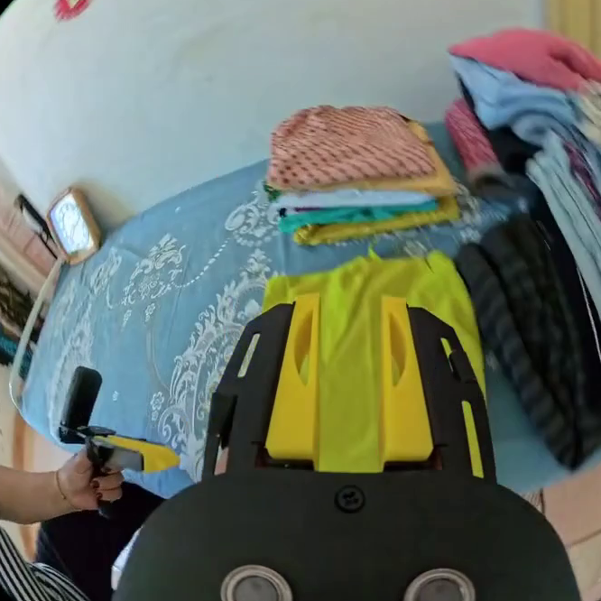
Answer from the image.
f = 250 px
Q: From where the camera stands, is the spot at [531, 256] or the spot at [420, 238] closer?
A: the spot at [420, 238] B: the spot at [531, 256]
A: B
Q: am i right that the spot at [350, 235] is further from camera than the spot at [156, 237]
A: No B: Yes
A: A
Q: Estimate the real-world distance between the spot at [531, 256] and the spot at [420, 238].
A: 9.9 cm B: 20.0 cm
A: B
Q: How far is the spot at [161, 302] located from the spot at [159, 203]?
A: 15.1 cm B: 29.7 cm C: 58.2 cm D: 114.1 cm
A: C
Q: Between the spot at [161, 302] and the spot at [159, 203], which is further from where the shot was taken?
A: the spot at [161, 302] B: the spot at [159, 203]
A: B
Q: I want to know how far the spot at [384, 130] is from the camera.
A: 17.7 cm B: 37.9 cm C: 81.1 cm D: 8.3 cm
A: B
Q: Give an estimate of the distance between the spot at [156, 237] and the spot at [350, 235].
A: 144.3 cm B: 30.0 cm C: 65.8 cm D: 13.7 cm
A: C
